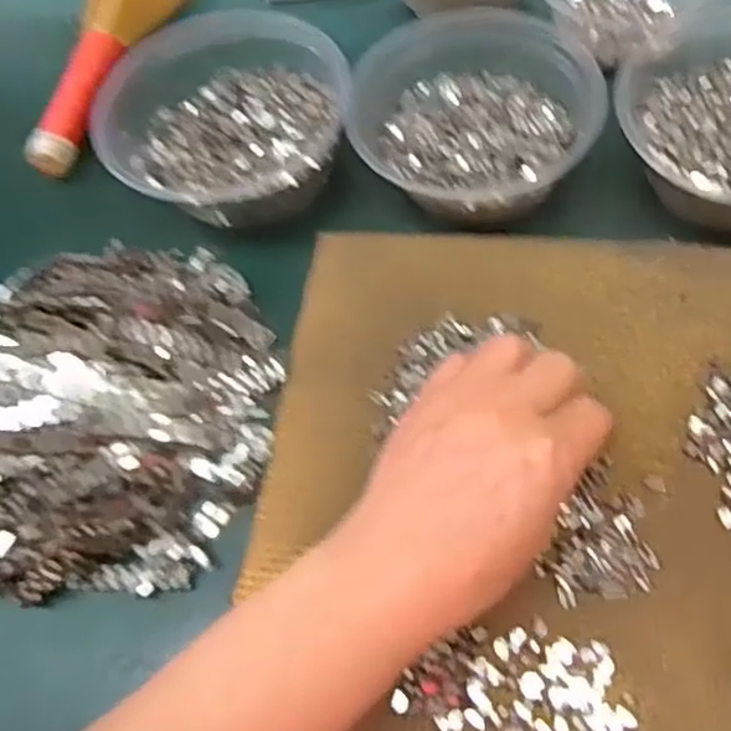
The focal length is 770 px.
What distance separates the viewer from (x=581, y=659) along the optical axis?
1.034 feet

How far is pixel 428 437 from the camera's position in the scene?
300mm

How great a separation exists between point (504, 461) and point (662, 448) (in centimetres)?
10.9

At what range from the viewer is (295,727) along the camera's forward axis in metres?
0.27

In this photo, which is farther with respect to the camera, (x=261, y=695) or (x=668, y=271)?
(x=668, y=271)

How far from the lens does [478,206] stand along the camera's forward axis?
1.325ft

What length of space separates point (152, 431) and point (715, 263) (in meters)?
0.29

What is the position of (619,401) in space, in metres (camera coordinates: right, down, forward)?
(0.127, 0.017, 0.363)

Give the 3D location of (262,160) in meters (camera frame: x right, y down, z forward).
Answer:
(-0.054, -0.122, 0.464)

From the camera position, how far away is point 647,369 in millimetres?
366

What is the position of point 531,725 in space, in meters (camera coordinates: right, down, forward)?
(0.070, 0.140, 0.309)

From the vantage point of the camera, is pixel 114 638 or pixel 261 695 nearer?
pixel 261 695

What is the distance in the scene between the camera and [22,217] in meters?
0.71

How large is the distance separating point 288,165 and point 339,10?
0.20 m

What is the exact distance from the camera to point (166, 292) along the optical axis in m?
0.42

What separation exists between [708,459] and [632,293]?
3.88 inches

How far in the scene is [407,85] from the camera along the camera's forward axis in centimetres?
43.8

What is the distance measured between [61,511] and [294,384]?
0.377 feet

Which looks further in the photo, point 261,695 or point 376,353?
point 376,353

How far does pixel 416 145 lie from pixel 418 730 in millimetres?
281

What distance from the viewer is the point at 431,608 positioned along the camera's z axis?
0.27 meters
